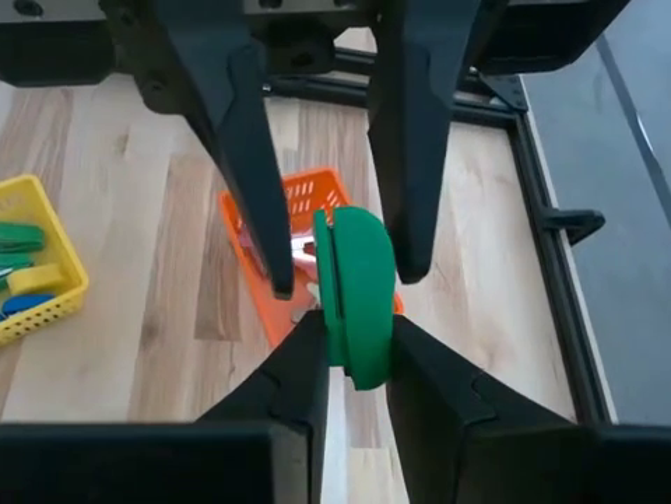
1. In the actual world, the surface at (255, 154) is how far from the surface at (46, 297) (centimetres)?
~33.8 cm.
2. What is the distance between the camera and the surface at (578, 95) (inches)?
~83.0 in.
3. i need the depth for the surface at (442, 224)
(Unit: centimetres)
~49.9 cm.
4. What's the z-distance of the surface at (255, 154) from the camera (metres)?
~0.095 m.
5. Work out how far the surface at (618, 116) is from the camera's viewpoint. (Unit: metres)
~2.114 m.
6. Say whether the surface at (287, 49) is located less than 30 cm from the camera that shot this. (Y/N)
Y.
